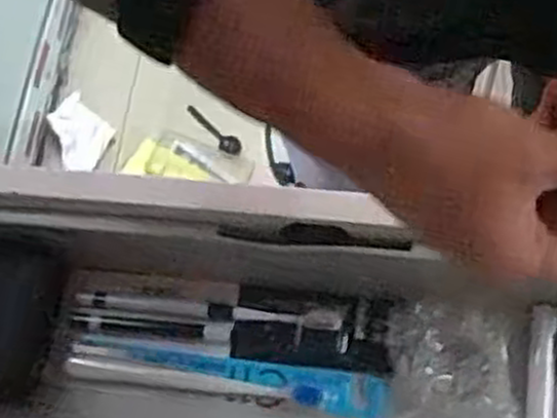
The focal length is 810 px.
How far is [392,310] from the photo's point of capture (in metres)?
0.541

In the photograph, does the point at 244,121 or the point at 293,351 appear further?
the point at 244,121

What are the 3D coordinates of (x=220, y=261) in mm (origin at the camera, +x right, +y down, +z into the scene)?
(-41, 36, 568)

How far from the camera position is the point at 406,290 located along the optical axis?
54.4cm

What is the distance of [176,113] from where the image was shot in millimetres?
1310

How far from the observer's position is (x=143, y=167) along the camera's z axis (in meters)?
1.269

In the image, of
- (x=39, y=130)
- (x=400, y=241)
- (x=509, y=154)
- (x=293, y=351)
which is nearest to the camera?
(x=509, y=154)

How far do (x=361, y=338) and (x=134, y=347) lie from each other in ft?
0.507

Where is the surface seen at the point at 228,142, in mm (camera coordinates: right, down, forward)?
(-78, -104, 1266)

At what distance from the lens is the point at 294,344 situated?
550 millimetres

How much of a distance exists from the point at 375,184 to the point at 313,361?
252 millimetres

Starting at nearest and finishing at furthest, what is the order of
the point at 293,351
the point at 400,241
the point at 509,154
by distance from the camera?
the point at 509,154
the point at 400,241
the point at 293,351

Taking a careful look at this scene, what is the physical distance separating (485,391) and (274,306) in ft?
0.500

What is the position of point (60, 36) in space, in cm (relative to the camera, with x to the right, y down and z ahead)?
(-35.5, -28.2, 133.8)

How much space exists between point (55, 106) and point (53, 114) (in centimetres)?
5.9

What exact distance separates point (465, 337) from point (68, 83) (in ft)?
3.249

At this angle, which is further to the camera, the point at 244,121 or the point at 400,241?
the point at 244,121

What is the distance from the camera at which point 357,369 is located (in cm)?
53.2

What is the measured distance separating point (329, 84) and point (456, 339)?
0.855ft

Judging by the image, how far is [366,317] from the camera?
0.545 metres

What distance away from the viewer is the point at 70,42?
1.371 m

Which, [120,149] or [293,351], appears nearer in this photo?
[293,351]

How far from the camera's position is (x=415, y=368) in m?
0.523
